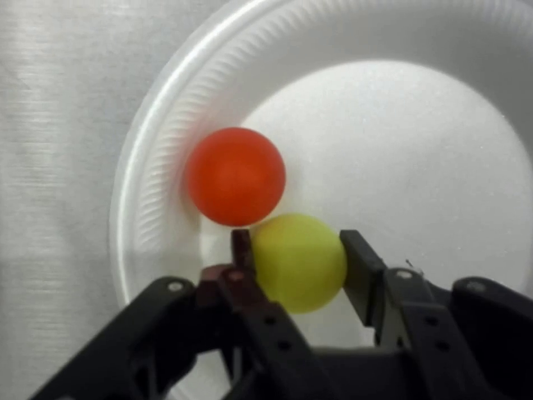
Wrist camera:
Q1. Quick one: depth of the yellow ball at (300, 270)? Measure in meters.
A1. about 0.155 meters

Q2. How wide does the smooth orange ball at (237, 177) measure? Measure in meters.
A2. about 0.039 meters

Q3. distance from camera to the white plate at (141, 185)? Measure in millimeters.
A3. about 163 millimeters

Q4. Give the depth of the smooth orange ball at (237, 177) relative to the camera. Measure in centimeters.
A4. about 15.4 centimeters

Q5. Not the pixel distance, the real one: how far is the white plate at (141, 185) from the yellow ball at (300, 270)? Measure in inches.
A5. about 2.7 inches

